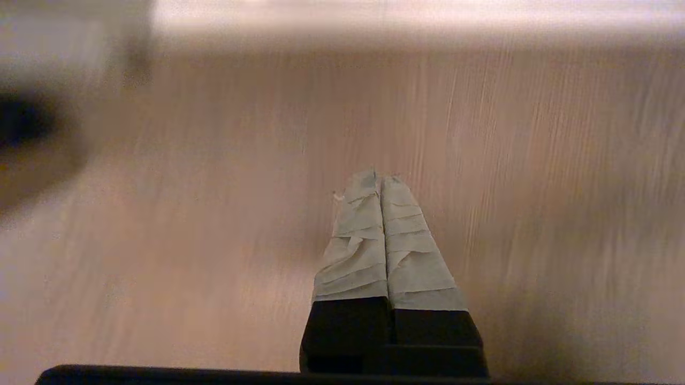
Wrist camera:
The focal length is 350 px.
<question>How far is the spot at (590, 298) from me, looking through this camera?
1: 9 inches 2: 22 inches 3: 14 inches 4: 33 inches</question>
<answer>2</answer>
<question>Find the distance between the spot at (214, 231) and the camera.
1: 4 inches 2: 32 inches 3: 8 inches 4: 16 inches</question>
<answer>4</answer>
<question>Compute the depth of the spot at (168, 305) in camera coordinates.
1: 17 inches 2: 28 inches 3: 47 inches 4: 10 inches</question>
<answer>1</answer>
<question>Between the spot at (626, 43) and the spot at (593, 194), what's closest to the camera?
1: the spot at (593, 194) 2: the spot at (626, 43)</question>
<answer>2</answer>
<question>The spot at (626, 43) to the spot at (214, 231), how far?
1: 20 inches 2: 11 inches 3: 6 inches</question>
<answer>1</answer>
<question>camera to the spot at (159, 263) distance pls
1: 16 inches 2: 40 inches 3: 25 inches 4: 10 inches</question>
<answer>1</answer>
